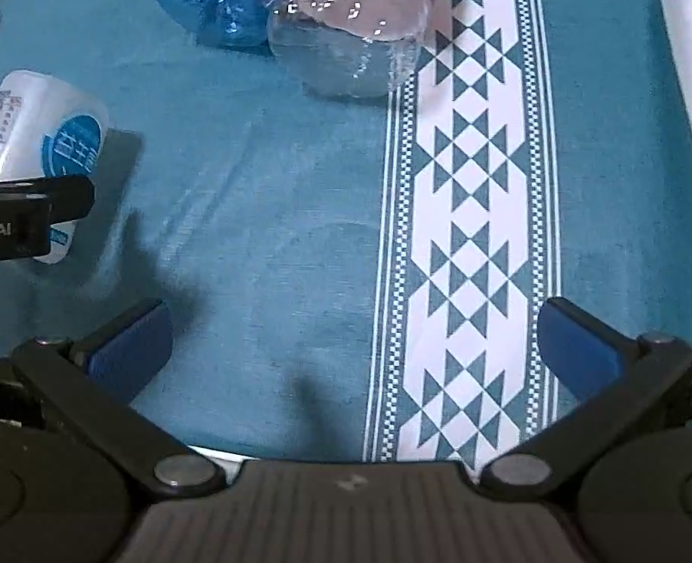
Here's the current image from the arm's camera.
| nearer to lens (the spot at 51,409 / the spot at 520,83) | the spot at 51,409 |
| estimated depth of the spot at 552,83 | 22.3 cm |
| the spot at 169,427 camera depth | 23.0 cm |
